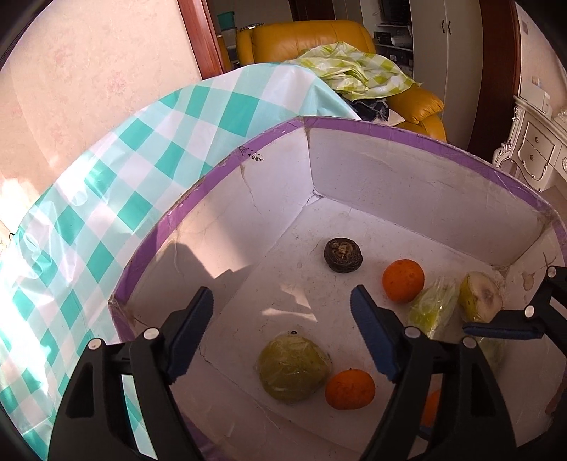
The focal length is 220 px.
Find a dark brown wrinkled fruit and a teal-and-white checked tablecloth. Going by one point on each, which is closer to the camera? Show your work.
Dark brown wrinkled fruit: pixel (342, 255), depth ≈ 20.4 cm
Teal-and-white checked tablecloth: pixel (106, 170), depth ≈ 30.2 cm
Compare the depths: 20.4 < 30.2
Closer to the camera: dark brown wrinkled fruit
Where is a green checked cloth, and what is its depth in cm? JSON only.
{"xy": [361, 76], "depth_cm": 73.2}
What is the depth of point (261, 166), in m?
0.202
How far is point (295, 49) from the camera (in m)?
0.858
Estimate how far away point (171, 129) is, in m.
0.341
